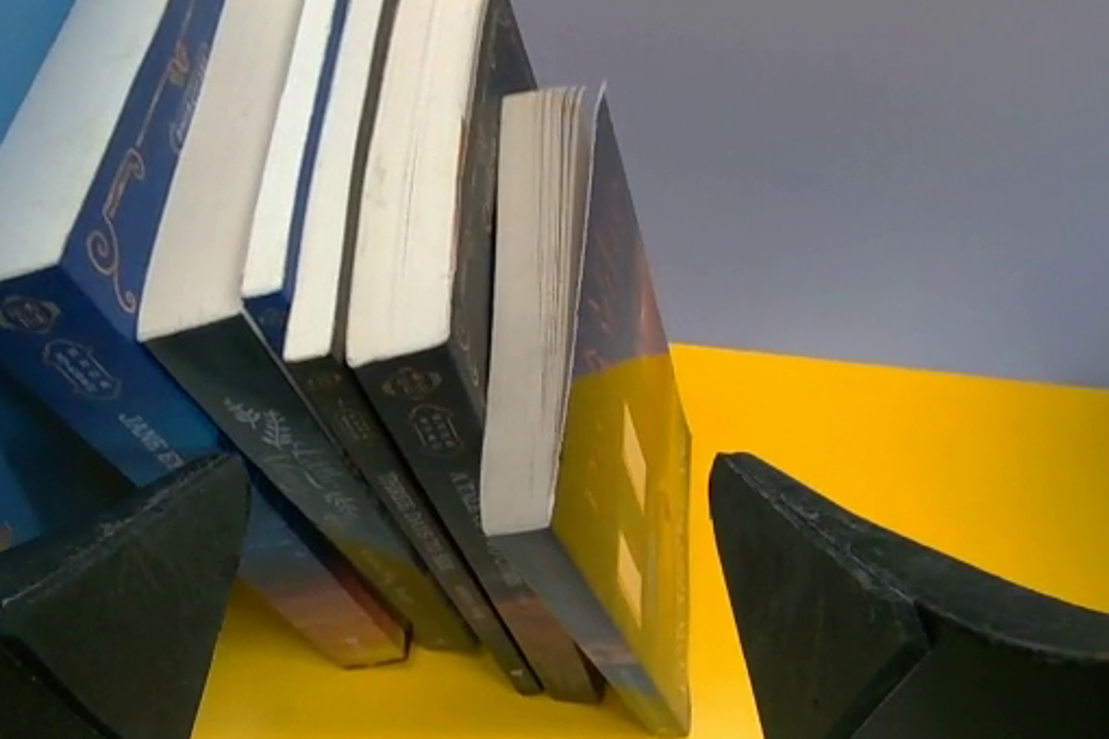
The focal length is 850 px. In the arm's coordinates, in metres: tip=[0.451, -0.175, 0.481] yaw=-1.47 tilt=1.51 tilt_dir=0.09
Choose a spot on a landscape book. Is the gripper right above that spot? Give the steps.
Landscape book: at (314, 351)
Spot straight below the gripper: (376, 723)
Gap right in the picture ≈ -0.030 m
Gap up in the picture ≈ 0.018 m
Picture right, in the arm's axes = (cos(yaw), sin(yaw)) = (cos(-1.47), sin(-1.47)) = (0.101, -0.995)
Picture up, in the arm's axes = (-sin(yaw), cos(yaw)) = (0.995, 0.101)
Move = gap right × picture right + gap up × picture up = -0.030 × (0.101, -0.995) + 0.018 × (0.995, 0.101) = (0.015, 0.032) m
Target = tip + move = (0.451, -0.175) + (0.015, 0.032) = (0.466, -0.143) m
Length of the move = √(0.015² + 0.032²) = 0.035 m
Lined up (within 0.02 m)? 0.035 ≥ 0.02, so no
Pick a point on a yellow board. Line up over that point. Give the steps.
Yellow board: at (1018, 477)
Spot straight below the gripper: (376, 723)
Gap right in the picture ≈ 0.305 m
Gap up in the picture ≈ 0.126 m
Picture right, in the arm's axes = (cos(yaw), sin(yaw)) = (cos(-1.47), sin(-1.47)) = (0.101, -0.995)
Picture up, in the arm's axes = (-sin(yaw), cos(yaw)) = (0.995, 0.101)
Move = gap right × picture right + gap up × picture up = 0.305 × (0.101, -0.995) + 0.126 × (0.995, 0.101) = (0.156, -0.291) m
Target = tip + move = (0.451, -0.175) + (0.156, -0.291) = (0.607, -0.466) m
Length of the move = √(0.156² + (-0.291)²) = 0.330 m
Lined up to begin with (within 0.02 m)? 0.330 ≥ 0.02, so no
